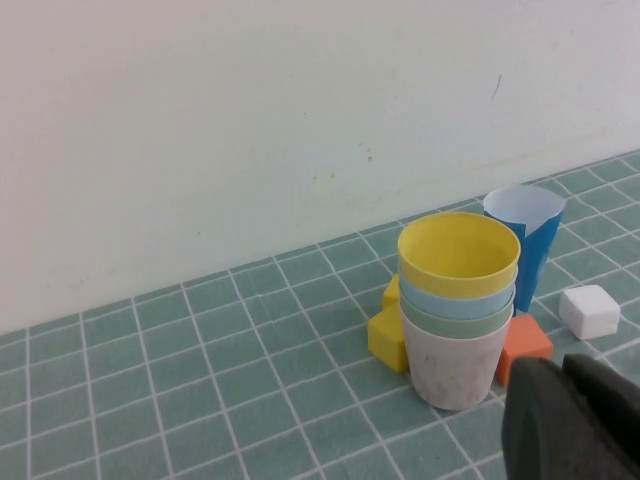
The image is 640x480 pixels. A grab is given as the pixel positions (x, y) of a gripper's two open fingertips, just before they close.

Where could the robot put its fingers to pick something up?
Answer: [[555, 326], [621, 313]]

